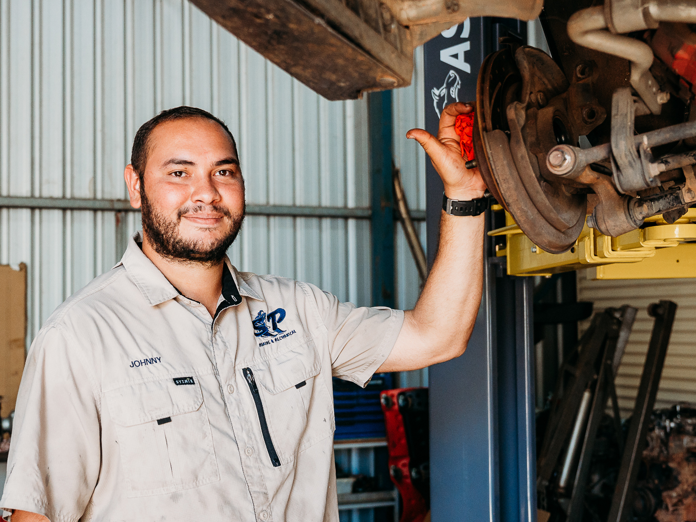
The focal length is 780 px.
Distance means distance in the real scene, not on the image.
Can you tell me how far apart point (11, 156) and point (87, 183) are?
554 millimetres

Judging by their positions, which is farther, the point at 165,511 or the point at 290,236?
the point at 290,236

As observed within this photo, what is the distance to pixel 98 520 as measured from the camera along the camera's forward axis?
1354 mm

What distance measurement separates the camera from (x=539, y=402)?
7107mm

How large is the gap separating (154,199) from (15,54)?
4.57 m

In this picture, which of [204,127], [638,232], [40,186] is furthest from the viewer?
[40,186]

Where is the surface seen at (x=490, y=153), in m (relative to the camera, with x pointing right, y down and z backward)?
(0.29, -0.22, -1.60)

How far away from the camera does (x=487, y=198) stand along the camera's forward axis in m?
1.80

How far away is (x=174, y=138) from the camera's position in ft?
5.21

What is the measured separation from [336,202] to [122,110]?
1821 millimetres

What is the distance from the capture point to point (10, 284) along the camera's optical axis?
210 inches

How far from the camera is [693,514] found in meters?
5.03

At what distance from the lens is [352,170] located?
6432 millimetres

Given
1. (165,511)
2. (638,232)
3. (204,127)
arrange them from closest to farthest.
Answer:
(165,511) < (204,127) < (638,232)

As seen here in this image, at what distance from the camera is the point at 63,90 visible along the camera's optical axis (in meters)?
5.60

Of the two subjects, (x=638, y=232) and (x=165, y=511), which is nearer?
(x=165, y=511)

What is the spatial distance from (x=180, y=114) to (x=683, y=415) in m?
4.55

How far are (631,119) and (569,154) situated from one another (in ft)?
0.41

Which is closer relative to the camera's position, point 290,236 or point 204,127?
point 204,127

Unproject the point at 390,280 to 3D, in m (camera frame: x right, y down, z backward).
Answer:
(0.33, 0.16, -6.30)

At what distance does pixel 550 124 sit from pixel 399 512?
180 inches

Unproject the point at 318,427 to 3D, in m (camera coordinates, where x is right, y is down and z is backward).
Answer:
(-0.06, 0.35, -1.63)

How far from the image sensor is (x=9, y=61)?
546 cm
